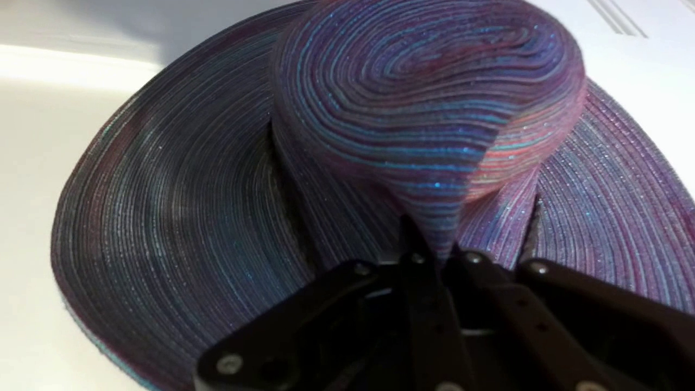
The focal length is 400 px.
How much distance separates the camera from pixel (533, 260)? No need to be exact. Approximately 123 millimetres.
depth of pixel (77, 28)
No need to be exact. Approximately 341 millimetres.
What distance separates pixel (498, 278) from pixel (533, 260)? No need to be exact. Approximately 17 millimetres.
Is pixel (498, 278) further back in the scene than pixel (617, 29)? Answer yes or no. No.
What's the distance to pixel (588, 43) from the camera position? No need to be exact. Approximately 443 millimetres.
what is distance of pixel (628, 45) to the camera
No need to be exact. Approximately 445 millimetres.
If I drew a straight line from pixel (290, 367) to pixel (588, 43), how long would it be? No need to be exact. Approximately 498 millimetres.
